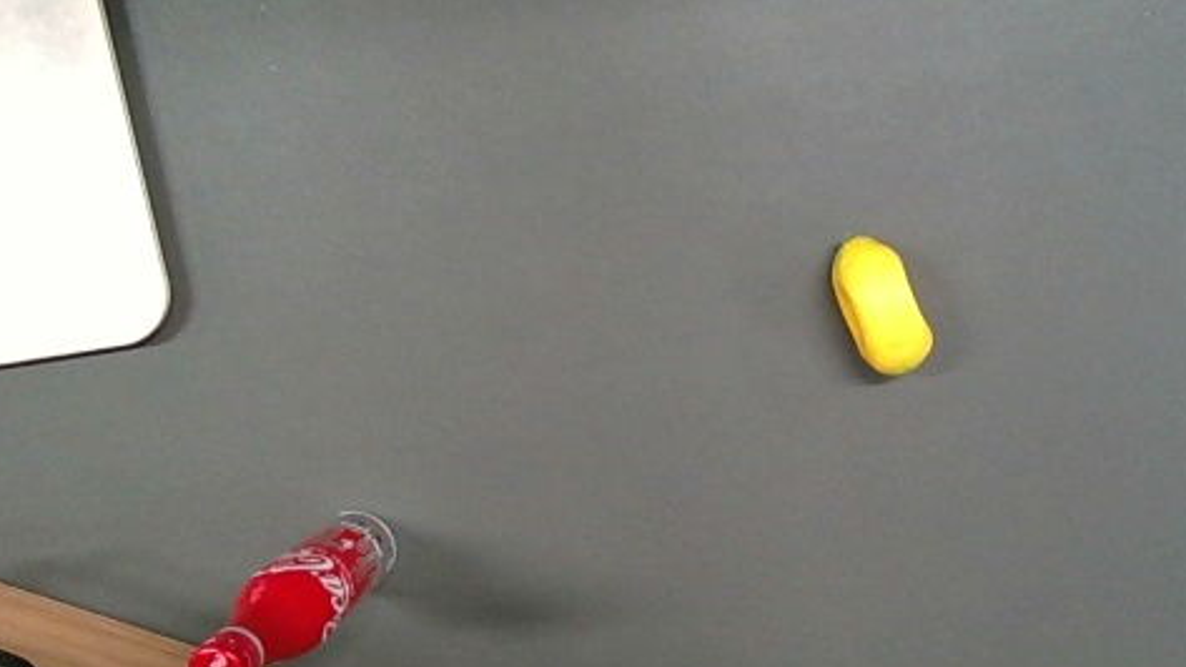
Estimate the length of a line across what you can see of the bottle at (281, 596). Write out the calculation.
Physical size ≈ 5.3 cm
Edges: (257, 572), (324, 640)
Size in pixels = √((324 − 257)² + (640 − 572)²) = 95 px
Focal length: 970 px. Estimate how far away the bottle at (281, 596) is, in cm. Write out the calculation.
Depth = focal length × physical size ÷ size in pixels = 970 × 5.3 ÷ 95 = 54.1 cm
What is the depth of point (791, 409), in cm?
62.3
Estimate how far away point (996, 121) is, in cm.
59.5
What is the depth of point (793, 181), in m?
0.600
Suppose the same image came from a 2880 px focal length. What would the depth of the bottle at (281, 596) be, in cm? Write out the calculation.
Depth = focal length × physical size ÷ size in pixels = 2880 × 5.3 ÷ 95 = 160.7 cm
